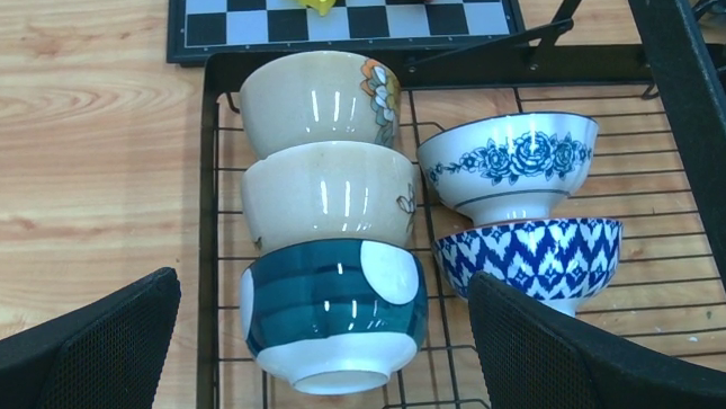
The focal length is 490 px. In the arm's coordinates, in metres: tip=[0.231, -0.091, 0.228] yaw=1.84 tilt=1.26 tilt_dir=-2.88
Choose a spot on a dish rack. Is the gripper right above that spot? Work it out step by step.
Dish rack: pixel (687, 71)
Spot straight below the gripper: (316, 334)
Error right in the image: about 0.111 m
Error up in the image: about 0.062 m
Image right, in the arm's axes = (cos(yaw), sin(yaw)) = (cos(1.84), sin(1.84)) = (-0.266, 0.964)
Image up, in the arm's axes = (-sin(yaw), cos(yaw)) = (-0.964, -0.266)
Move = error right * image right + error up * image up = 0.111 * (-0.266, 0.964) + 0.062 * (-0.964, -0.266) = (-0.089, 0.091) m
New position = tip + move = (0.231, -0.091) + (-0.089, 0.091) = (0.142, 0.000) m
Distance to move = sqrt((-0.089)^2 + 0.091^2) = 0.127 m
Lined up (within 0.02 m)? 0.127 >= 0.02, so no
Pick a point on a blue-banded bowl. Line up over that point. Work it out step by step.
Blue-banded bowl: pixel (332, 291)
Spot straight below the gripper: (316, 334)
Error right in the image: about 0.008 m
Error up in the image: about 0.022 m
Image right, in the arm's axes = (cos(yaw), sin(yaw)) = (cos(1.84), sin(1.84)) = (-0.266, 0.964)
Image up, in the arm's axes = (-sin(yaw), cos(yaw)) = (-0.964, -0.266)
Move = error right * image right + error up * image up = 0.008 * (-0.266, 0.964) + 0.022 * (-0.964, -0.266) = (-0.023, 0.002) m
New position = tip + move = (0.231, -0.091) + (-0.023, 0.002) = (0.208, -0.089) m
Distance to move = sqrt((-0.023)^2 + 0.002^2) = 0.023 m
Lined up already (within 0.02 m)? 0.023 >= 0.02, so no
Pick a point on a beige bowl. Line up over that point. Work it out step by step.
Beige bowl: pixel (322, 96)
Spot straight below the gripper: (316, 334)
Error right in the image: about 0.001 m
Error up in the image: about 0.141 m
Image right, in the arm's axes = (cos(yaw), sin(yaw)) = (cos(1.84), sin(1.84)) = (-0.266, 0.964)
Image up, in the arm's axes = (-sin(yaw), cos(yaw)) = (-0.964, -0.266)
Move = error right * image right + error up * image up = 0.001 * (-0.266, 0.964) + 0.141 * (-0.964, -0.266) = (-0.136, -0.037) m
New position = tip + move = (0.231, -0.091) + (-0.136, -0.037) = (0.095, -0.128) m
Distance to move = sqrt((-0.136)^2 + (-0.037)^2) = 0.141 m
Lined up already (within 0.02 m)? 0.141 >= 0.02, so no
